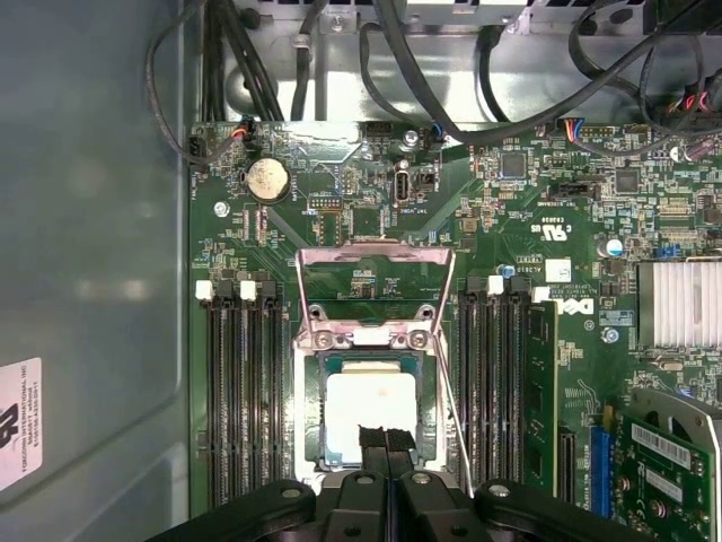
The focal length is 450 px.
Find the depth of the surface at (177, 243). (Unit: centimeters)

21.8

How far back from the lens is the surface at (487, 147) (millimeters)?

228

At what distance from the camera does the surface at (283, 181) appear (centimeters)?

22.0

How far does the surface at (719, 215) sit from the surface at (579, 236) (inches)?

2.9

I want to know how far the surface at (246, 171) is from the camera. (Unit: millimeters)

225

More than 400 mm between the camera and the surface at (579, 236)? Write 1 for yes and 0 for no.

0

